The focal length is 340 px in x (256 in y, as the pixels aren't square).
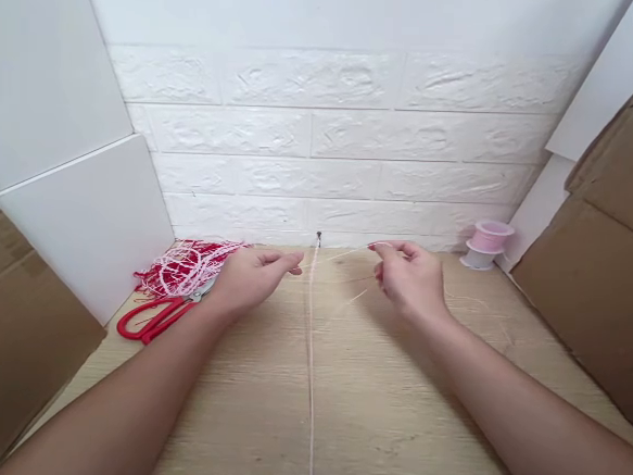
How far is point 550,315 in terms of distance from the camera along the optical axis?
41.4cm

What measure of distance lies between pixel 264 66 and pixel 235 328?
389 millimetres

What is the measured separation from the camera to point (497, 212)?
51.9 cm

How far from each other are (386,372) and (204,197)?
39.4cm

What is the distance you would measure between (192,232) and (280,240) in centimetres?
14.6

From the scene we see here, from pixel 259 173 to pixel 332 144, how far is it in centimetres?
11.1

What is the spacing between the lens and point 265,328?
0.396 m

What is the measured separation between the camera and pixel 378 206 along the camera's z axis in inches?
20.26

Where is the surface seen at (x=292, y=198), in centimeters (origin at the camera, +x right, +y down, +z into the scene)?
(-3.5, -7.4, 50.5)

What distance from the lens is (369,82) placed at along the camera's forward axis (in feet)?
1.304

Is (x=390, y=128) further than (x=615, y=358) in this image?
Yes

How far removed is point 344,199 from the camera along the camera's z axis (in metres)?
0.507

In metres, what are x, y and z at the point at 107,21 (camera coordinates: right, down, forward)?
(-0.213, -0.289, 0.359)

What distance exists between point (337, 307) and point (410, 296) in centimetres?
12.8

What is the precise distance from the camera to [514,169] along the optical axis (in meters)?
0.469

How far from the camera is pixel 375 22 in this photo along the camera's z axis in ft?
1.181

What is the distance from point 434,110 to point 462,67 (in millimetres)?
58

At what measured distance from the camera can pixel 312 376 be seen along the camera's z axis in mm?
335

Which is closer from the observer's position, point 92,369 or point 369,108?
point 92,369

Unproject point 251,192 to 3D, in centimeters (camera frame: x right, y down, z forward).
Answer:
(-9.5, -8.4, 50.2)
